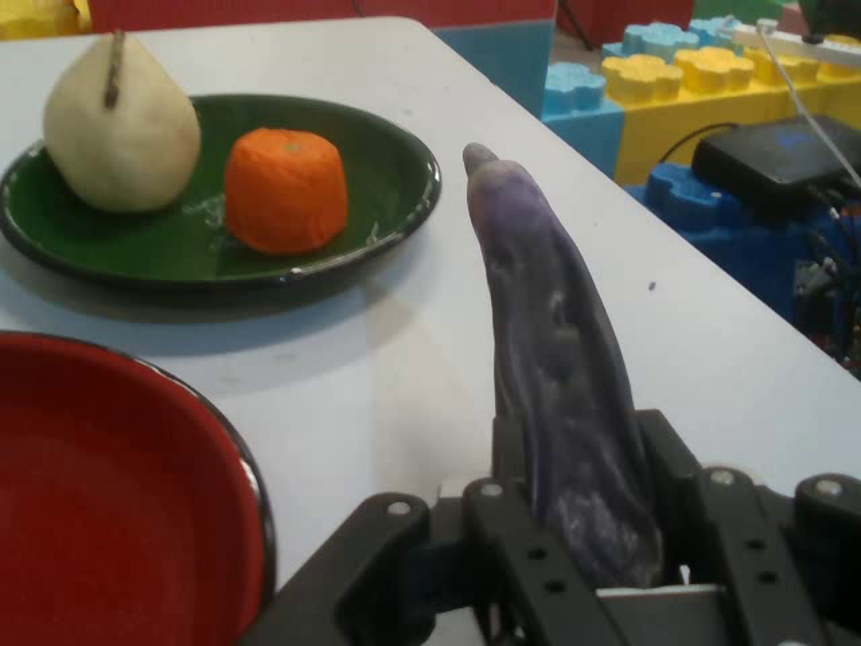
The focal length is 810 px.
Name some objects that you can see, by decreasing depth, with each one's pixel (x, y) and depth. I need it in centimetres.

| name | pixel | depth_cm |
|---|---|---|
| blue toy block | [708, 31] | 152.1 |
| white power strip | [784, 43] | 145.4 |
| blue toy block | [662, 41] | 144.5 |
| yellow toy block | [719, 85] | 136.4 |
| blue toy block | [576, 108] | 125.9 |
| blue toy block | [514, 57] | 113.7 |
| blue toy block | [763, 259] | 100.2 |
| black electronic box | [778, 164] | 95.3 |
| green plate | [394, 181] | 45.4 |
| white pear | [123, 135] | 40.1 |
| orange vegetable | [287, 191] | 39.6 |
| red bowl | [133, 513] | 27.0 |

